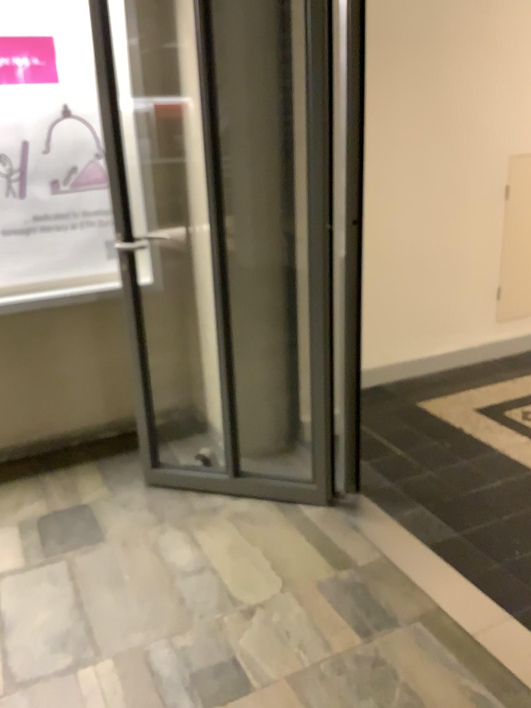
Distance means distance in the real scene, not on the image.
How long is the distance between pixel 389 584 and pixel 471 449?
1059 mm

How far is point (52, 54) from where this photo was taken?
8.73ft

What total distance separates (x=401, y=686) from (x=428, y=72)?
9.53ft

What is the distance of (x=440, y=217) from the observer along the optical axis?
12.1 ft

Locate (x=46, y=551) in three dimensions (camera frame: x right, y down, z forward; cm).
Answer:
(-81, 73, 240)

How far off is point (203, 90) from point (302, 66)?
2.06 ft

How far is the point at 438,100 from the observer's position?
3458 millimetres

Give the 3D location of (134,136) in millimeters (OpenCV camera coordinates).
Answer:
(-487, -808, 2413)

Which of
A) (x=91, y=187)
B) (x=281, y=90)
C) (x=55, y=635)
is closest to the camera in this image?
(x=55, y=635)

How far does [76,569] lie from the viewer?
2.29 metres

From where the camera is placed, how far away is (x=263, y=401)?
2869 mm

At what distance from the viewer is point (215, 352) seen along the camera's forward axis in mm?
2546

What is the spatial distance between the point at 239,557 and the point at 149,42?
2.14 metres

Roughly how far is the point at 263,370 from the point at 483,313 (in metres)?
1.86

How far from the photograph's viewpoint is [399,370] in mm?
3871

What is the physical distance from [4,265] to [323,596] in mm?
1894

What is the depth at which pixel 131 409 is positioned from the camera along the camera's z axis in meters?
3.22

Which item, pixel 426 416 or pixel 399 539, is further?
pixel 426 416

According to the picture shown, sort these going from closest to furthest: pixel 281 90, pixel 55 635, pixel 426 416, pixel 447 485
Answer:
pixel 55 635 < pixel 281 90 < pixel 447 485 < pixel 426 416

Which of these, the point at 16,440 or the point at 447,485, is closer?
the point at 447,485

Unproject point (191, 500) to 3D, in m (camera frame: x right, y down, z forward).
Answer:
(-0.31, 0.60, 2.69)

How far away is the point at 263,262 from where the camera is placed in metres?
2.68
